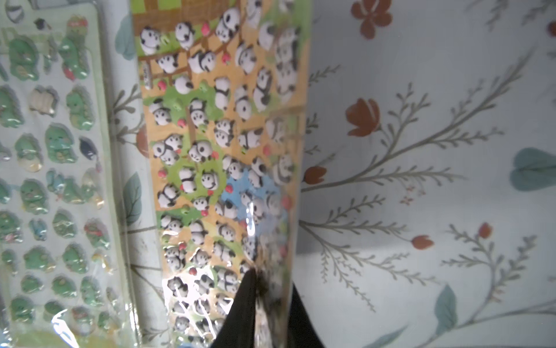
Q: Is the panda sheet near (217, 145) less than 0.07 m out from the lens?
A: No.
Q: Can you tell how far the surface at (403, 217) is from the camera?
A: 0.093 m.
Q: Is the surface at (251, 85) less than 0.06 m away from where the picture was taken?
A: No.
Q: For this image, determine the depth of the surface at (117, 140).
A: 0.101 m.
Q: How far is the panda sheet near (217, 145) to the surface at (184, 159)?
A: 0.019 m.
